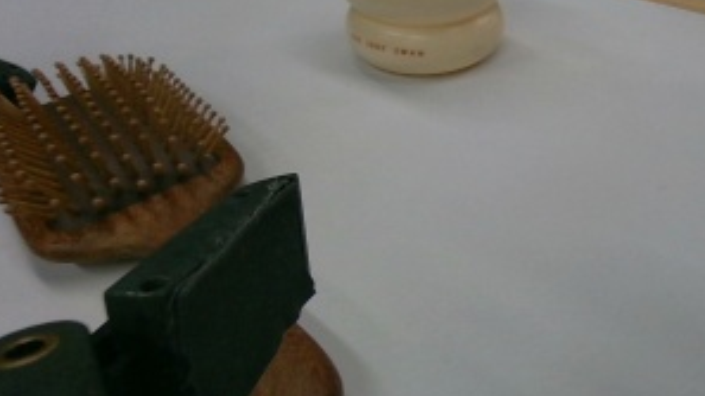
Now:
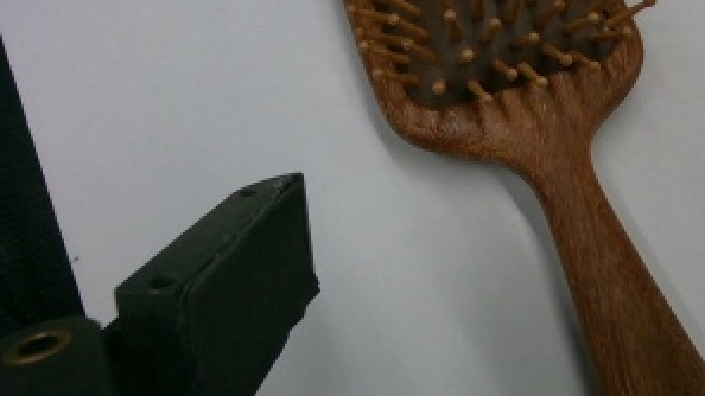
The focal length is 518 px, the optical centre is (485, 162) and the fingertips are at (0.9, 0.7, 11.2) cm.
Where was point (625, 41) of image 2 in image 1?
[224, 159]
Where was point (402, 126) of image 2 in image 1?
[43, 249]
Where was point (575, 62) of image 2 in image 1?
[184, 175]
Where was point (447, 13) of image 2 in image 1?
[74, 174]
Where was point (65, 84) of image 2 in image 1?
out of view
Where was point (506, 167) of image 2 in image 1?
[136, 252]
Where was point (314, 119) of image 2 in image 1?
out of view
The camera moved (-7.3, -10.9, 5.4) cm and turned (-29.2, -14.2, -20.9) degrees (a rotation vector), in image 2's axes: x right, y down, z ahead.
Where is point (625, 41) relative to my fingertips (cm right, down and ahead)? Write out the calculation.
Match in image 1: (224, 159)
Lens distortion: small
Without the rotation = (224, 159) rotated by (29.2, 14.2, 20.9) degrees = (408, -198)
Parallax in y = -198 − 41 = -239 px
Pixels from centre = -198 − 162 = -360 px
Depth = (focal length × move down − pixels from centre × move ahead) / parallax = (518 × (-10.9) − (-360) × 5.4) / (-239) = (-5646.2 − (-1944)) / (-239) = -3702.2 / (-239) = 15.5 cm
Right of the camera = (x − centre x) × depth / focal length = (625 − 485) × 15.5 / 518 = 4.2 cm
Down from the camera = (y − centre y) × depth / focal length = (41 − 162) × 15.5 / 518 = -3.6 cm
From the fingertips = (right, down, depth) − fingertips = (4.2, -3.6, 15.5) − (0.9, 0.7, 11.2) = (3.3, -4.3, 4.3) cm
Is that point where the fingertips would close? no
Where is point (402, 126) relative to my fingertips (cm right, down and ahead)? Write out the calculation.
Match in image 1: (43, 249)
Lens distortion: small
Without the rotation = (43, 249) rotated by (29.2, 14.2, 20.9) degrees = (238, -150)
Parallax in y = -150 − 126 = -276 px
Pixels from centre = -150 − 162 = -312 px
Depth = (focal length × move down − pixels from centre × move ahead) / parallax = (518 × (-10.9) − (-312) × 5.4) / (-276) = (-5646.2 − (-1684.8)) / (-276) = -3961.4 / (-276) = 14.4 cm
Right of the camera = (x − centre x) × depth / focal length = (402 − 485) × 14.4 / 518 = -2.3 cm
Down from the camera = (y − centre y) × depth / focal length = (126 − 162) × 14.4 / 518 = -1.0 cm
From the fingertips = (right, down, depth) − fingertips = (-2.3, -1.0, 14.4) − (0.9, 0.7, 11.2) = (-3.2, -1.7, 3.2) cm
Is that point where the fingertips would close? no
